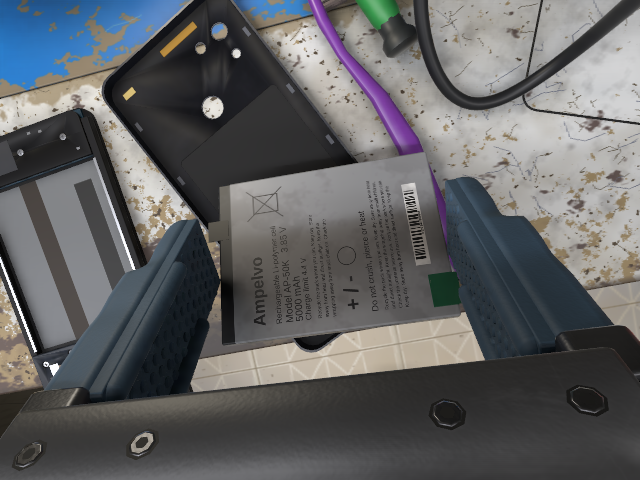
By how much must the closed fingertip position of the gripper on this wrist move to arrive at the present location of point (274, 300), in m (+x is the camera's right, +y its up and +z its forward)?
(-0.018, -0.024, 0.004)

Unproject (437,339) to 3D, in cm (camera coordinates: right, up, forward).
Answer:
(27.1, -22.9, 100.2)

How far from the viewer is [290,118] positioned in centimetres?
20.8

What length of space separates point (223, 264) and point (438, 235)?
0.263 feet

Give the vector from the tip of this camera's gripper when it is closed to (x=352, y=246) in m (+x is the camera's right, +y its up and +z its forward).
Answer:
(0.010, -0.004, 0.006)

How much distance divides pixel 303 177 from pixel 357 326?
0.203ft

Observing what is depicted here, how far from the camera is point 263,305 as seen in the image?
6.19 inches

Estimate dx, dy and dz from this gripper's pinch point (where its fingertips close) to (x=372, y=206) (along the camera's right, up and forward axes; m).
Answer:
(0.018, 0.011, 0.010)

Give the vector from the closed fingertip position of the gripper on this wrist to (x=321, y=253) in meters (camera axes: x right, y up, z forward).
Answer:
(-0.001, -0.007, 0.007)

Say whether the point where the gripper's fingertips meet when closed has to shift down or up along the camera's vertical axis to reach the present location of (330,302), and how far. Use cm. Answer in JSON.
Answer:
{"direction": "down", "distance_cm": 2.4}

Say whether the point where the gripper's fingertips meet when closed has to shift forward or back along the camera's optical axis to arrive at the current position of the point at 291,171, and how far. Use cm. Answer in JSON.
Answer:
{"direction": "forward", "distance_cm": 5.7}

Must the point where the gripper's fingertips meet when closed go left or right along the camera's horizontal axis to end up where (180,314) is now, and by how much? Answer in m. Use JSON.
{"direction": "left", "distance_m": 0.042}

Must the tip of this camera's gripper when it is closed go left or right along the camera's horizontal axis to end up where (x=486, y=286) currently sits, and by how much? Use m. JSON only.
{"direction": "right", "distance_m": 0.036}

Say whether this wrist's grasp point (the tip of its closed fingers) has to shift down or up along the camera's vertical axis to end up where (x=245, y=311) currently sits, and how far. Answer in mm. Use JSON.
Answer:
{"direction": "down", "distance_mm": 28}

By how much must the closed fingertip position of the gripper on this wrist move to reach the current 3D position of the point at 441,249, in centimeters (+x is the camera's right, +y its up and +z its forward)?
(4.1, -0.5, 0.0)

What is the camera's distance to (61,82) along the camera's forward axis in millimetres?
219

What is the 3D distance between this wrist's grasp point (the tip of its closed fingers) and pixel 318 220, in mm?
13

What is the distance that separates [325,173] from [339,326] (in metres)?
0.060

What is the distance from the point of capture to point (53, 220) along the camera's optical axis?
22.3cm

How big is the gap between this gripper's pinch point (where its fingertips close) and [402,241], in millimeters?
28
